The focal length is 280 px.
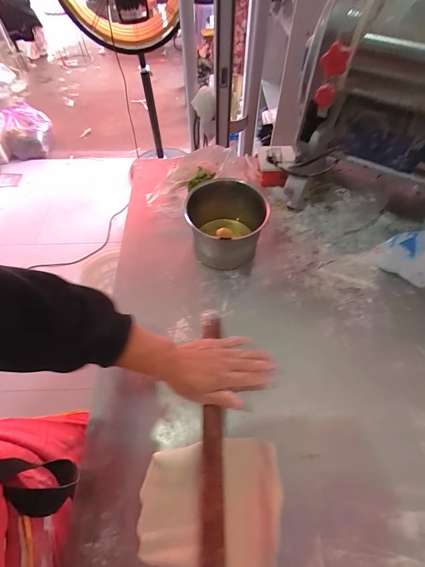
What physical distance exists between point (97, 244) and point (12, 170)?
0.943 meters

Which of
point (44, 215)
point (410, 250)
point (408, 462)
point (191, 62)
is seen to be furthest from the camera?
point (44, 215)

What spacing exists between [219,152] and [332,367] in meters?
0.524

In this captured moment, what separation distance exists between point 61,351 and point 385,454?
18.25 inches

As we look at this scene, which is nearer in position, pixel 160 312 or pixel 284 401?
pixel 284 401

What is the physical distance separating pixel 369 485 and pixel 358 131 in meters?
0.619

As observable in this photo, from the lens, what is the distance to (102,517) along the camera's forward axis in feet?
1.190

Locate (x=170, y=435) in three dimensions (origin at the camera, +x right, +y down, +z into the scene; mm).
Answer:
(-63, 226, 412)

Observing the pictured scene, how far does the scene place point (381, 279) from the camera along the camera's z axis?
55.5 centimetres

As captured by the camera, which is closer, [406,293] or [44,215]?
[406,293]

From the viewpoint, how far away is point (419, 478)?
38.3cm

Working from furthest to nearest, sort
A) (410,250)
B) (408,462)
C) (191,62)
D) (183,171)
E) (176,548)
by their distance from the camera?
1. (191,62)
2. (183,171)
3. (410,250)
4. (408,462)
5. (176,548)

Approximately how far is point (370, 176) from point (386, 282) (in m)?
0.307

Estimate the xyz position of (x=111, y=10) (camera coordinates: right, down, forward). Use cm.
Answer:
(-73.3, -197.2, 200.4)

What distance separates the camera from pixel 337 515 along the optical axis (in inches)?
14.34

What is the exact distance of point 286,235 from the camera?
24.37 inches

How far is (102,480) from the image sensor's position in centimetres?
38.3

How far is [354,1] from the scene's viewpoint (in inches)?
14.40

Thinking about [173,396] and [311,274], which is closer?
[173,396]

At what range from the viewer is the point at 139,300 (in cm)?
52.4

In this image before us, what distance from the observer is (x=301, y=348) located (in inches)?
18.75

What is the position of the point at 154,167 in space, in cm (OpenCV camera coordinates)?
(-15.7, -31.5, 75.5)

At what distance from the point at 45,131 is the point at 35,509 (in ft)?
7.436
